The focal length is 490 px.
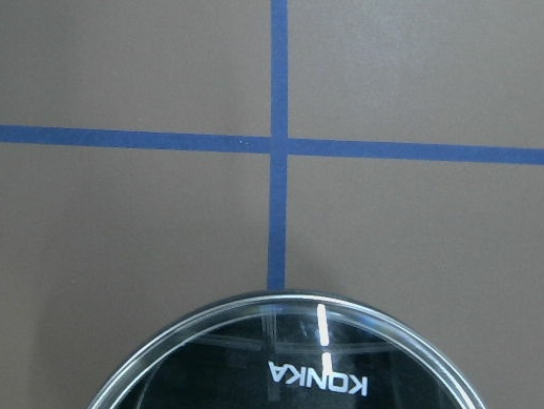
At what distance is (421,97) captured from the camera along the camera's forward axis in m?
0.298

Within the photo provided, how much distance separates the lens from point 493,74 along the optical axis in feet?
0.998

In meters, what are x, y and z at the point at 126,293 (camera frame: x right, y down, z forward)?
(-0.081, 0.050, 0.267)

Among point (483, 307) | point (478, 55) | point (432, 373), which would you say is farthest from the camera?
point (478, 55)

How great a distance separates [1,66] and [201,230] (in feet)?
0.486

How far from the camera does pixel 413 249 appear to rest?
285 mm

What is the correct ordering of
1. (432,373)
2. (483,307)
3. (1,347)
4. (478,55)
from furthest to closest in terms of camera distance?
(478,55) > (483,307) > (1,347) > (432,373)

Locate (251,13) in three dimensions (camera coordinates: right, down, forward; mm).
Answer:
(-12, -114, 296)

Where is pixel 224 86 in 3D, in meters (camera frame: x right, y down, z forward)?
(-0.028, -0.069, 0.288)

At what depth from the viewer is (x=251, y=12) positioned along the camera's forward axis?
0.971ft

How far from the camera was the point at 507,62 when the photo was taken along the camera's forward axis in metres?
0.306

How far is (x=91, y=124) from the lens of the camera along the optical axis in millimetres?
278

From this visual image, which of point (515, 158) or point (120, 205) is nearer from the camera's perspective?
point (120, 205)

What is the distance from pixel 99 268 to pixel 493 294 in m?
0.226

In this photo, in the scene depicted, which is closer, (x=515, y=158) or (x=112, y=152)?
(x=112, y=152)

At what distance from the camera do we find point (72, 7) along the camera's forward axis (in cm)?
28.7

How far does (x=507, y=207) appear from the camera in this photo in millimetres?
294

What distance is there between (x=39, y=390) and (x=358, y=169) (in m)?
0.215

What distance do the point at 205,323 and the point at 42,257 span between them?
0.361ft

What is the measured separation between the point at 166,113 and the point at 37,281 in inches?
4.65

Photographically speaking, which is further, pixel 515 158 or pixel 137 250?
pixel 515 158

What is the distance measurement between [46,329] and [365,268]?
0.181 m

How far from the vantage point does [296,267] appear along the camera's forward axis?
0.277m
